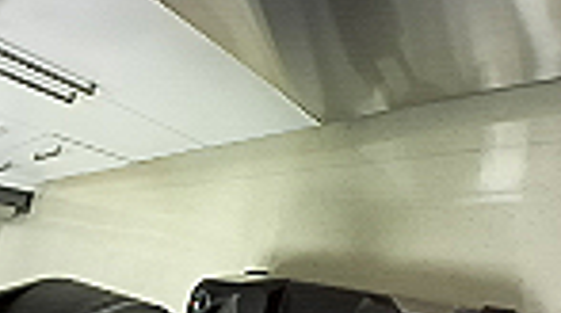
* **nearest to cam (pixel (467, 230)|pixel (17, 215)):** pixel (467, 230)
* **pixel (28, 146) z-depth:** 1487 mm
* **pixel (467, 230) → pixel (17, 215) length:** 2795 mm
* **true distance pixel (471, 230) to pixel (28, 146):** 1668 mm
